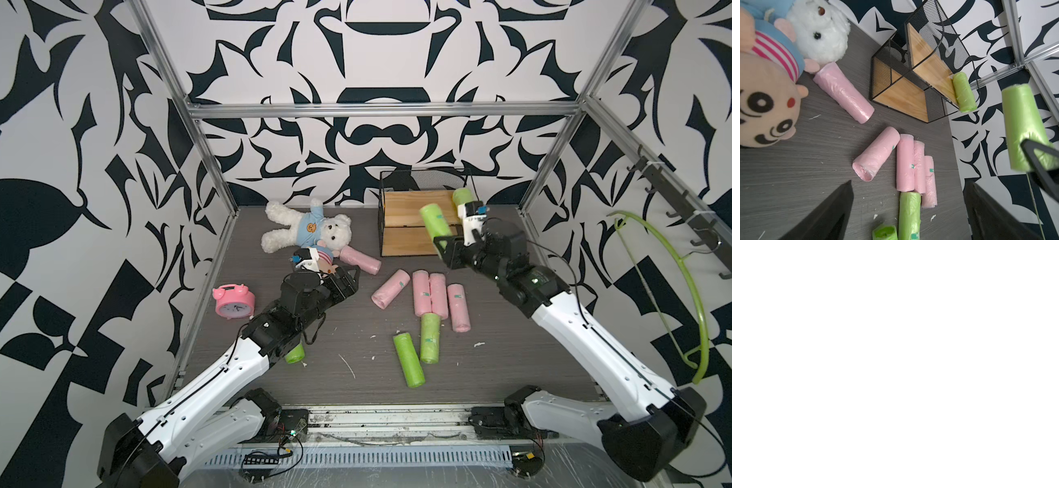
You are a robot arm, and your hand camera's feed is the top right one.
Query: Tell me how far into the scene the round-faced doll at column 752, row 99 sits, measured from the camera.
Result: About 0.149 m.
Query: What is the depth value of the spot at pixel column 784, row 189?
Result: I'd say 0.221 m.
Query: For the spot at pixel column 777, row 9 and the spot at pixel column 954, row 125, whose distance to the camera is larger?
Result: I'd go with the spot at pixel column 954, row 125.
